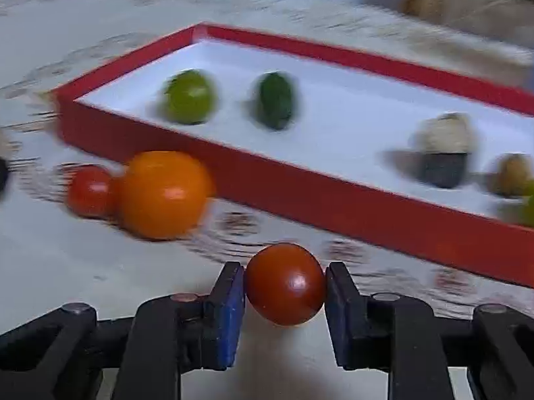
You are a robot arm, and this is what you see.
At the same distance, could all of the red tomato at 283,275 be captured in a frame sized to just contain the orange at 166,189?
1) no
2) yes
2)

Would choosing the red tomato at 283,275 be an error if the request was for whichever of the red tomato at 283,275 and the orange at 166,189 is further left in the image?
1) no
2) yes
2)

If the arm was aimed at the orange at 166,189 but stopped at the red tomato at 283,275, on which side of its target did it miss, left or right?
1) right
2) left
1)

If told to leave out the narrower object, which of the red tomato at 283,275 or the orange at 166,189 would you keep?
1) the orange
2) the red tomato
1)

